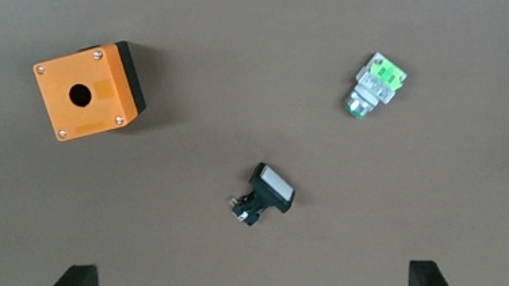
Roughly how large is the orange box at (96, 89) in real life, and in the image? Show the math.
Real size ≈ 9.0 cm
Edges: (45, 104), (137, 79)
Apparent size = sqrt((137 - 45)^2 + (104 - 79)^2) = 95 px
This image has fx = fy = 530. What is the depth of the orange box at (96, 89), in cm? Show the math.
Distance = focal length * real size / apparent size = 530 * 9.0 / 95 = 50.2 cm
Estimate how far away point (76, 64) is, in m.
0.484
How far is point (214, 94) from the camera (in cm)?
55.1
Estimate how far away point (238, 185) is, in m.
0.569
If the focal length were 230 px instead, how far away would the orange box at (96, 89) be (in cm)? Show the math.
Distance = focal length * real size / apparent size = 230 * 9.0 / 95 = 21.8 cm
